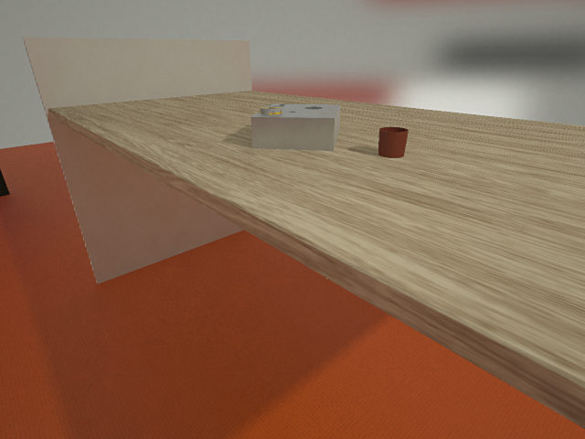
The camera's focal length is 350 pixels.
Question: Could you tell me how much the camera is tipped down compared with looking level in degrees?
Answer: 25 degrees

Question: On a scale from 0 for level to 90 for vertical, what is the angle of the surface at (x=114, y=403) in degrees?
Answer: 0 degrees

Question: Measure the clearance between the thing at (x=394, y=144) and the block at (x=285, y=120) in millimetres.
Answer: 79 mm

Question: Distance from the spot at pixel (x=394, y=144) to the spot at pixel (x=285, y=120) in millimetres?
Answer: 197 mm

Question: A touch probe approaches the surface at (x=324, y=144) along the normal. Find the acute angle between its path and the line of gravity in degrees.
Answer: 90 degrees

